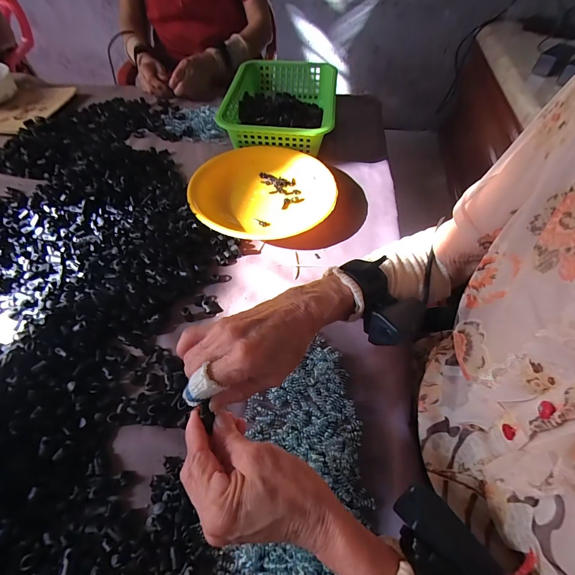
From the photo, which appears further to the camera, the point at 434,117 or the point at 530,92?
the point at 434,117

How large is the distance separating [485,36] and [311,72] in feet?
3.144

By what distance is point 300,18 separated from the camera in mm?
1314

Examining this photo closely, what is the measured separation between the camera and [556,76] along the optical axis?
3.053ft

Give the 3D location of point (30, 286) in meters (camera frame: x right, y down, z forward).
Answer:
(-0.362, -0.002, 0.443)

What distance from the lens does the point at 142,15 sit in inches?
34.63

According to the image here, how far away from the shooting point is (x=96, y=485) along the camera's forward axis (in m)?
0.307

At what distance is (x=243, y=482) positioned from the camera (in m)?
0.206

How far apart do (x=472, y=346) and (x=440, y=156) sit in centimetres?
157.4

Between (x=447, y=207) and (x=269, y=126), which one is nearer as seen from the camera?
(x=269, y=126)

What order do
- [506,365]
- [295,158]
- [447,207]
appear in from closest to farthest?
[506,365], [295,158], [447,207]

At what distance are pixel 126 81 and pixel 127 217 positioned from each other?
61.5cm

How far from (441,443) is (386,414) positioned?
0.194ft

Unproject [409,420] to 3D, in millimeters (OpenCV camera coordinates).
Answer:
(129, 141, 334)

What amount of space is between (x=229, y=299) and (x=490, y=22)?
5.291ft

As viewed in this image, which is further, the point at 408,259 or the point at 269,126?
the point at 269,126

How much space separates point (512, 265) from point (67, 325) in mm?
476

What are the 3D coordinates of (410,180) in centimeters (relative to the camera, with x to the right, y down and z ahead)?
(57.5, -50.1, 146.9)

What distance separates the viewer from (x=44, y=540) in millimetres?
288

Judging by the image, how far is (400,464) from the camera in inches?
12.46

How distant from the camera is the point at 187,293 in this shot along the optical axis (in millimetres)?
449

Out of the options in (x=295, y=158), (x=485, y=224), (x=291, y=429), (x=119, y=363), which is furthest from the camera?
(x=295, y=158)

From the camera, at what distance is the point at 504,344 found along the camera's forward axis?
23.8cm
